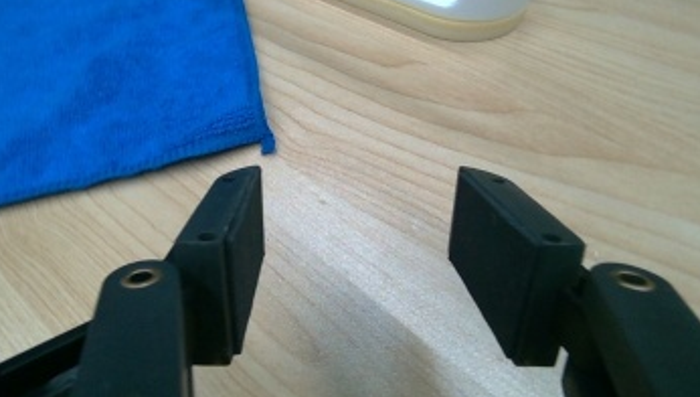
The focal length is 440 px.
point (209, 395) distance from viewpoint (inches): 4
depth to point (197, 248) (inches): 3
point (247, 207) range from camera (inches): 3
